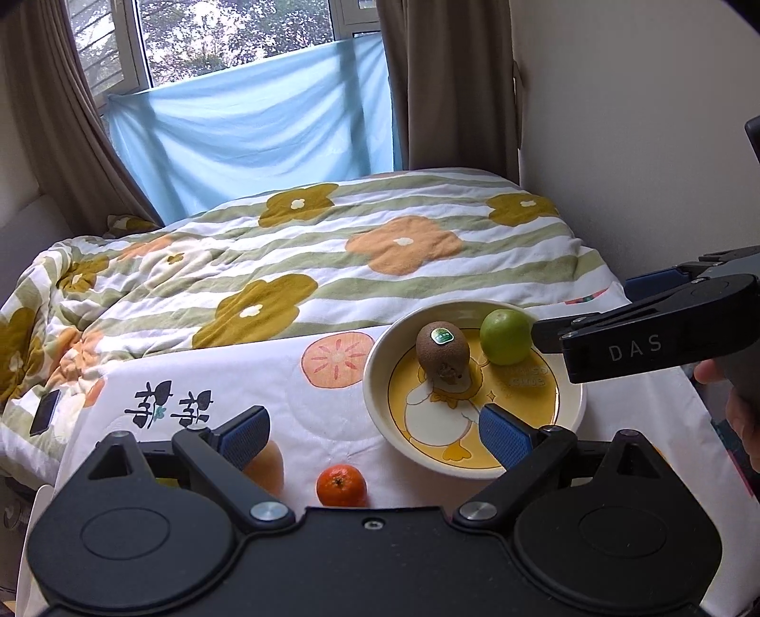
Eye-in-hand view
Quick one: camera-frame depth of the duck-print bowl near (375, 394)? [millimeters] 303
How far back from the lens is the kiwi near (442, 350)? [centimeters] 31.3
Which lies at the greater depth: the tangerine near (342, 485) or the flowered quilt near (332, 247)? flowered quilt
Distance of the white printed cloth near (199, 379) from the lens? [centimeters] 37.9
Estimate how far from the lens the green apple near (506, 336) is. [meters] 0.315
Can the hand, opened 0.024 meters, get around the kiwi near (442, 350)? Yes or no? no
